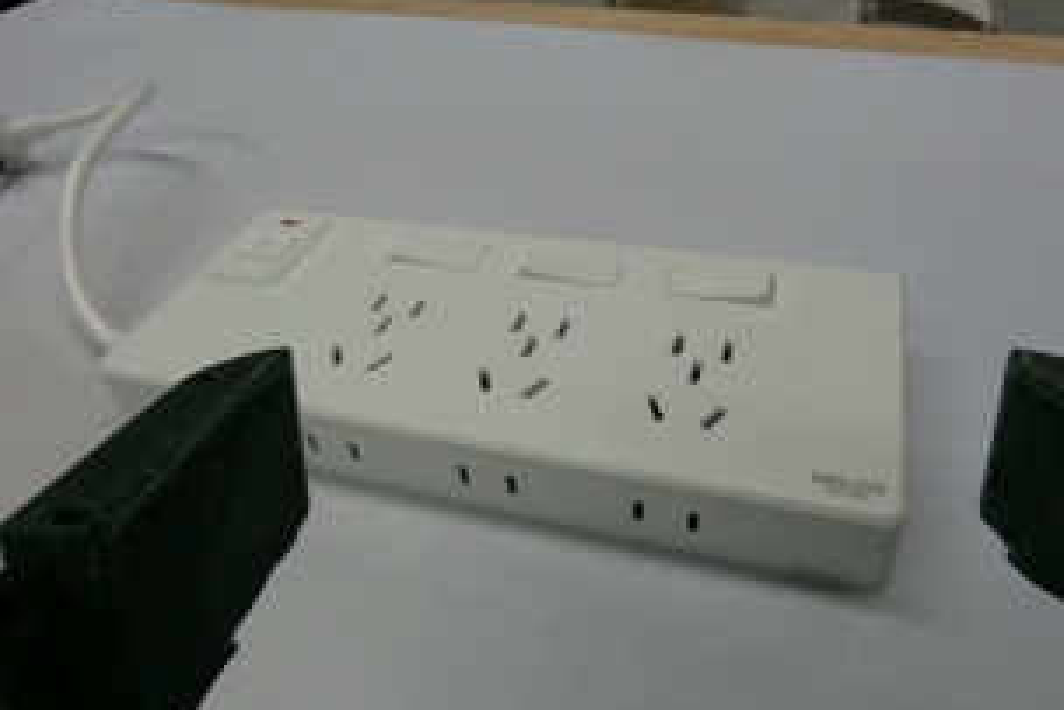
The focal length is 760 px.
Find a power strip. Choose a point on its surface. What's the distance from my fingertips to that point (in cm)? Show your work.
Where the fingertips would meet: at (632, 387), depth ≈ 11.2 cm
Power strip: at (638, 393), depth ≈ 18.4 cm
Forward = object depth - fingertip depth = 18.4 - 11.2 = 7.2 cm
Right of the fingertips ≈ 0.7 cm
Down from the fingertips ≈ 0.7 cm
Total distance = √(forward² + right² + down²) = √(7.2² + 0.7² + 0.7²) = 7.3 cm
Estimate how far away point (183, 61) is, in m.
0.469
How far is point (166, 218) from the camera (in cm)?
32.1
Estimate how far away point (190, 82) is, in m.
0.440
